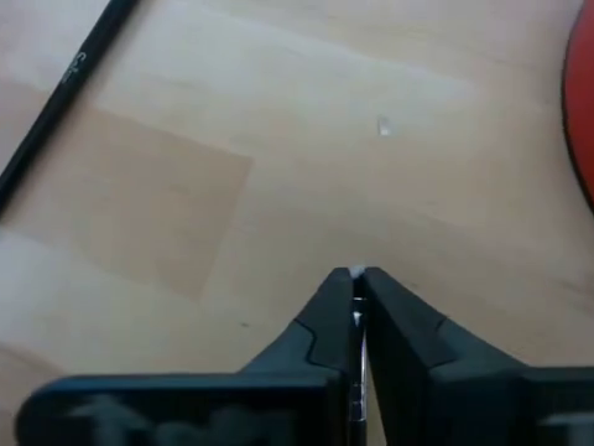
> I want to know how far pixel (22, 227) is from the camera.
0.115 meters
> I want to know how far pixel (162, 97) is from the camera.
0.117 meters
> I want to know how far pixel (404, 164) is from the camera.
0.107 meters
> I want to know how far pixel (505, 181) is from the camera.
0.103 meters
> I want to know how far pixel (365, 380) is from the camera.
0.098 meters
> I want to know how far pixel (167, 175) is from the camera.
0.113 meters
